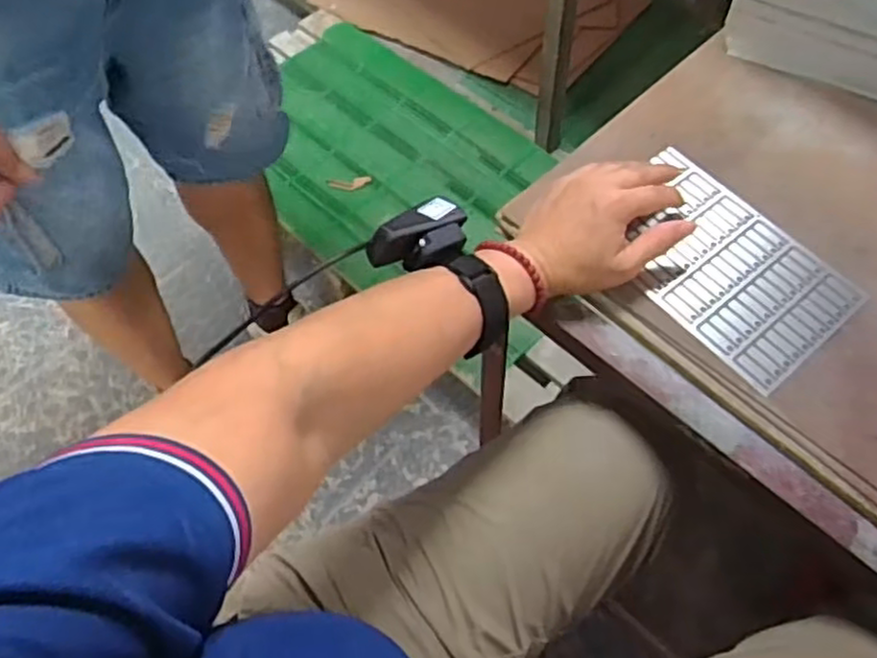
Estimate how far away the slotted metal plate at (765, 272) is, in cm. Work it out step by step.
Opposite edges: (652, 157), (854, 314)
True size: about 18.9 cm
Size in pixels = sqrt((854 - 652)^2 + (314 - 157)^2) = 256 px
Focal length: about 740 px
Distance = focal length * true size / size in pixels = 740 * 18.9 / 256 = 54.6 cm
